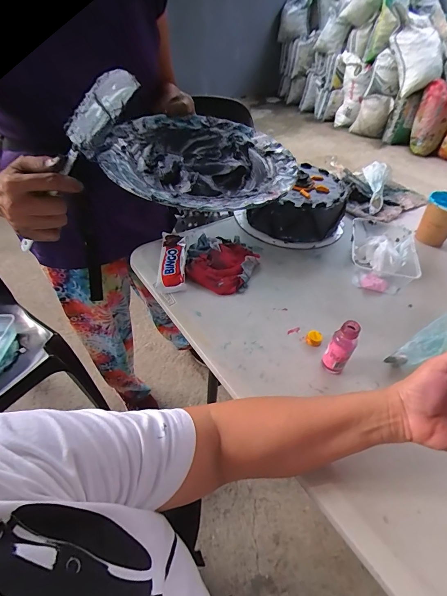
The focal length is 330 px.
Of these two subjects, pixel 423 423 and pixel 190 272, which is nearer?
pixel 423 423

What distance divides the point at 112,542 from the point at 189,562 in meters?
0.113

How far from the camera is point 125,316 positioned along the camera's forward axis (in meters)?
0.820

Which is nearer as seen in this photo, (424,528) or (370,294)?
(424,528)

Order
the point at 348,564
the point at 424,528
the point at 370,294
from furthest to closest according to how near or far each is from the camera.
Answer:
the point at 348,564
the point at 370,294
the point at 424,528

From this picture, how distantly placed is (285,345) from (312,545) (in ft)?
2.367

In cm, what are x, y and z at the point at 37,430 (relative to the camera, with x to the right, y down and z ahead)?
(-13.1, 9.3, 23.2)

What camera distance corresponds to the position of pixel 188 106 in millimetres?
434

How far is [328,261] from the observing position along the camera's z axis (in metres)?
0.637

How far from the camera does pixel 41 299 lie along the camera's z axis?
141.7cm

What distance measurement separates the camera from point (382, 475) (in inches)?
14.02

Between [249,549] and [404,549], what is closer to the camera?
[404,549]

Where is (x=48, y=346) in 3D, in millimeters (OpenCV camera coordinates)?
(-443, 121, 826)

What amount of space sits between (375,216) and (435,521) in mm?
589

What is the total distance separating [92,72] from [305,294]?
1.393ft

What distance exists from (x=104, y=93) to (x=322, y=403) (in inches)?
14.93

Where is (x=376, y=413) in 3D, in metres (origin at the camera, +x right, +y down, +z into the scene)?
(0.155, 0.117, 0.332)

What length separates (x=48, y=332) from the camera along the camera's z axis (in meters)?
0.841

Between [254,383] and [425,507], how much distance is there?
0.219 meters

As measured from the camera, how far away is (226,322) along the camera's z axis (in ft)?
1.644

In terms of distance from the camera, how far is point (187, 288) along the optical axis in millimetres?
547

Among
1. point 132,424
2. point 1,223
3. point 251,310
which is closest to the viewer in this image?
point 132,424

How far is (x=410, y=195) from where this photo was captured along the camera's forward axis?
0.830 m
